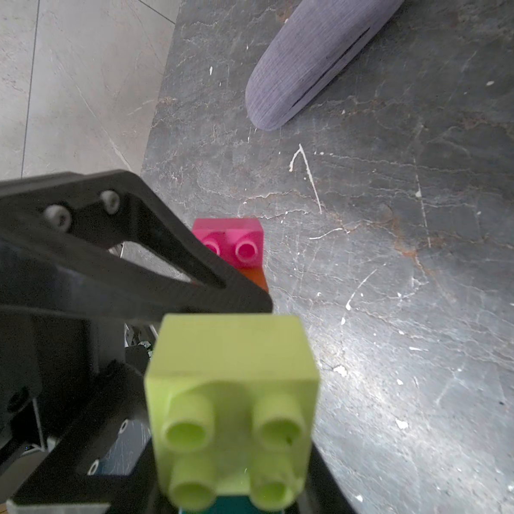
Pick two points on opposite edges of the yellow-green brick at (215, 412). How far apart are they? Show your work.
True size ≈ 3.5 cm
Endpoints: (149, 412), (314, 413)
Apparent size = √((314 - 149)² + (413 - 412)²) = 165 px
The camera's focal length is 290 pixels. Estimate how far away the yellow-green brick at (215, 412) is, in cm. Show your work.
Distance = focal length · true size / apparent size = 290 · 3.5 / 165 = 6.2 cm
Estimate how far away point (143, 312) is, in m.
0.073
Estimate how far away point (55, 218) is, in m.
0.083
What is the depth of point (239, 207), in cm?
34.1
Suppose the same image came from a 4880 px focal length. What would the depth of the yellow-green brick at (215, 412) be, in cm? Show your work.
Distance = focal length · true size / apparent size = 4880 · 3.5 / 165 = 103.5 cm
